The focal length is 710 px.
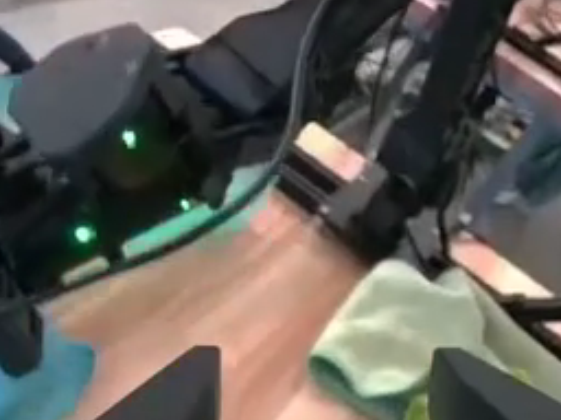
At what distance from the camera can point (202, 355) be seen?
100mm

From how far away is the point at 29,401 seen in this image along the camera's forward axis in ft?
1.518

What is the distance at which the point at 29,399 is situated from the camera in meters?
0.464

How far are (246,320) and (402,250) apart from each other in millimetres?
225

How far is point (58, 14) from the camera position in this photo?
2.812 m

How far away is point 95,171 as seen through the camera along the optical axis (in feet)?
1.189

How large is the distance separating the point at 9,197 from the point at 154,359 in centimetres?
22.3

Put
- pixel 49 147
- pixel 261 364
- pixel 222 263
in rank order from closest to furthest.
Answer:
1. pixel 49 147
2. pixel 261 364
3. pixel 222 263

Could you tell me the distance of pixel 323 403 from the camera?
0.589m

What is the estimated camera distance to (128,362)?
1.768 ft

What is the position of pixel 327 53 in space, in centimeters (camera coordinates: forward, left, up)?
(44.6, -2.9, 9.6)

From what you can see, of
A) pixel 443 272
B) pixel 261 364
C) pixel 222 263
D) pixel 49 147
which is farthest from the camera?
pixel 443 272

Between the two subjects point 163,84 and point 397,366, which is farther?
point 397,366

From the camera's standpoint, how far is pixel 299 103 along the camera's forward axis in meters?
0.410

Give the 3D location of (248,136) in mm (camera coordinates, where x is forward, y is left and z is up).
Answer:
(403, 18, 41)

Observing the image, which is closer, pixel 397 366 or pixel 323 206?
pixel 397 366

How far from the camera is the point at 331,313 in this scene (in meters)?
0.686

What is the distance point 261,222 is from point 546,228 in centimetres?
249.3

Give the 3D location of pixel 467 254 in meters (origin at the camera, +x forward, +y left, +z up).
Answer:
(0.853, -0.224, -0.055)

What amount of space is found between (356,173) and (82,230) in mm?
557

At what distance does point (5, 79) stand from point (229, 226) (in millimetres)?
252

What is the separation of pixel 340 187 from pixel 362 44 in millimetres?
383

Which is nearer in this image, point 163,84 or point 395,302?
point 163,84
